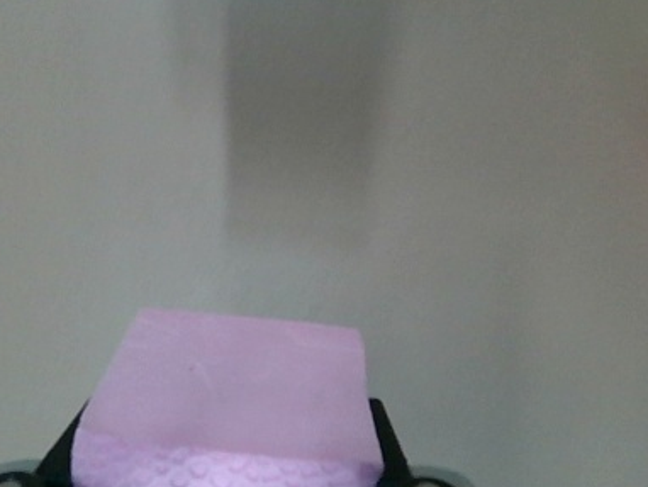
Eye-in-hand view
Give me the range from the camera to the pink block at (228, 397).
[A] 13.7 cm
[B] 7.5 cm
[A]
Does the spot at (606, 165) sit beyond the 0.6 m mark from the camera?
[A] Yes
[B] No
[B]
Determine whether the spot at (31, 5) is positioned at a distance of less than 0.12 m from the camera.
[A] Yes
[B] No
[B]
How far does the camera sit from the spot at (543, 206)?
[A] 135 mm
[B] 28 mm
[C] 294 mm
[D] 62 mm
[C]
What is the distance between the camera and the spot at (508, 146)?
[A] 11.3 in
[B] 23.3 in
[A]
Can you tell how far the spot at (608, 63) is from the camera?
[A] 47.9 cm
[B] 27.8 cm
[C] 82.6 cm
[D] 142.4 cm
[B]
